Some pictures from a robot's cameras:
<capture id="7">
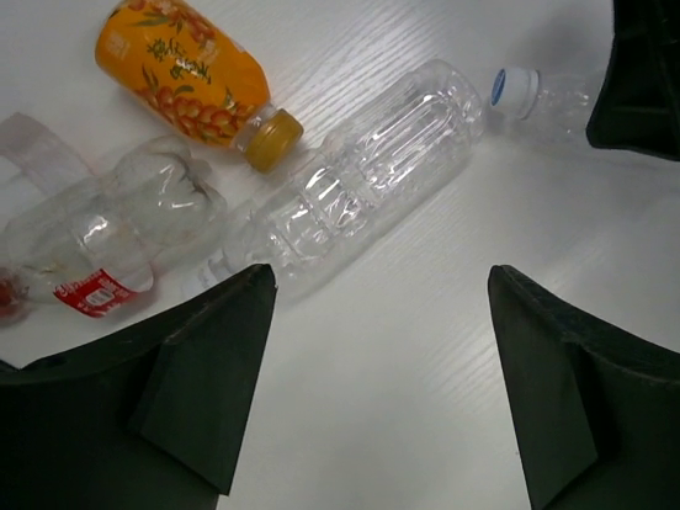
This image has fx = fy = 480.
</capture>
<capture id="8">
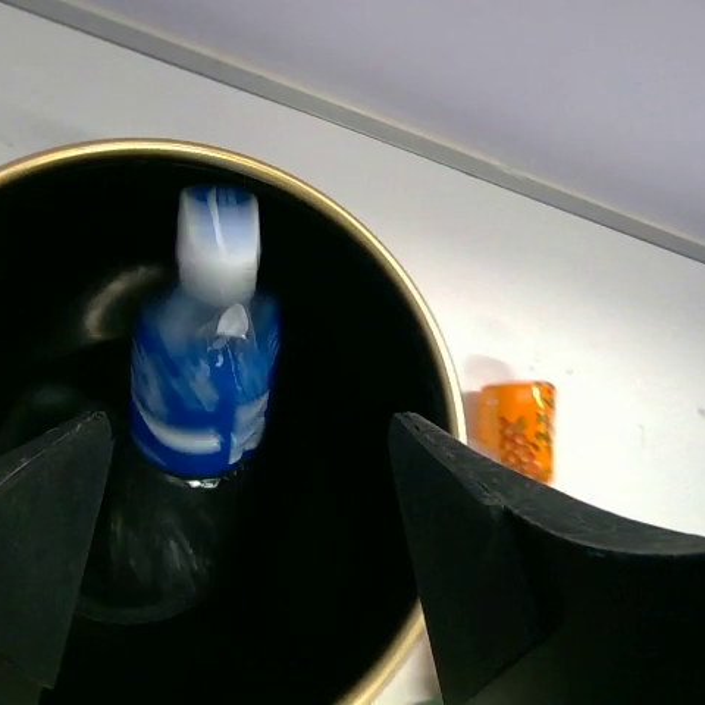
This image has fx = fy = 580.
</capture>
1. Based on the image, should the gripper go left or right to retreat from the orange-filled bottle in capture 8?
left
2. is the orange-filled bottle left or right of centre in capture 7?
left
